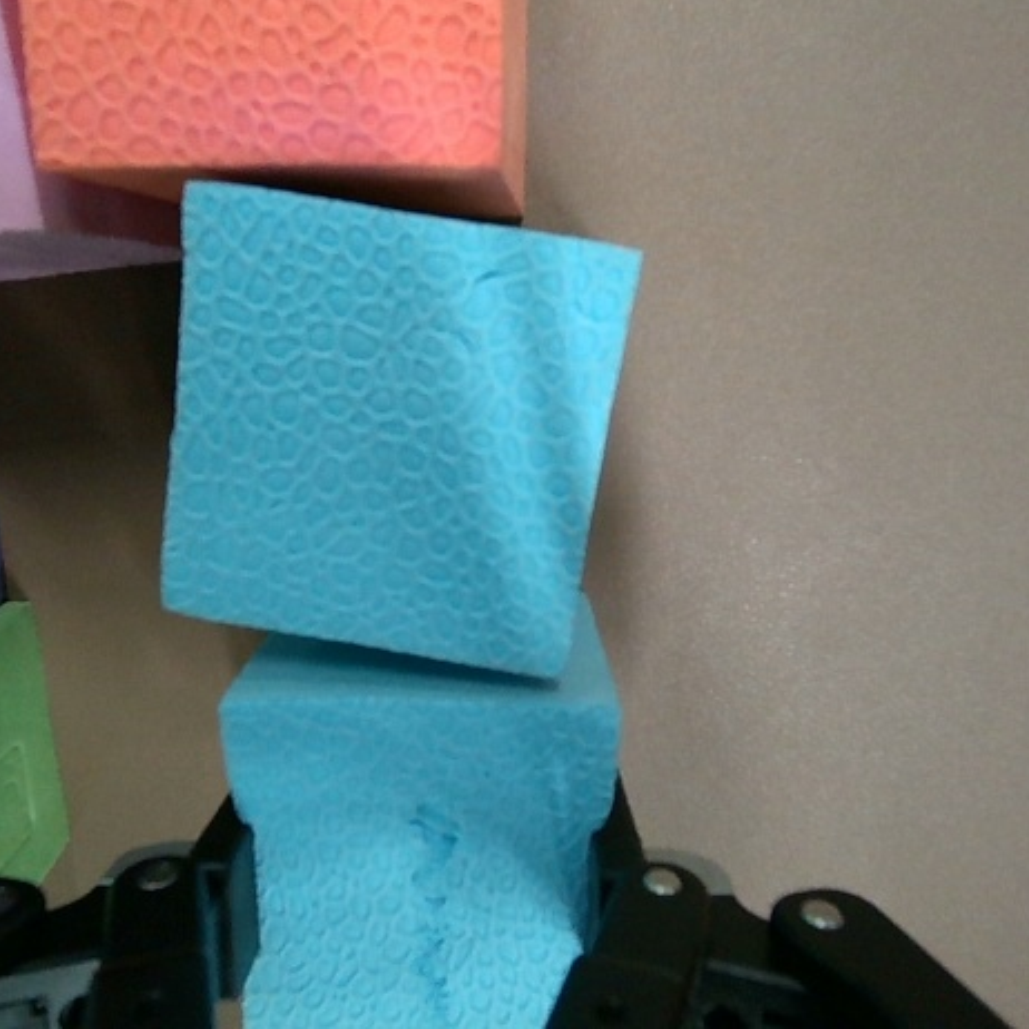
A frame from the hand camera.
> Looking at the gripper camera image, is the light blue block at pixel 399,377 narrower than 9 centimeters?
Yep
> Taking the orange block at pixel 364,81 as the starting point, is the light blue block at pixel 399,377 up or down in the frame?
Down
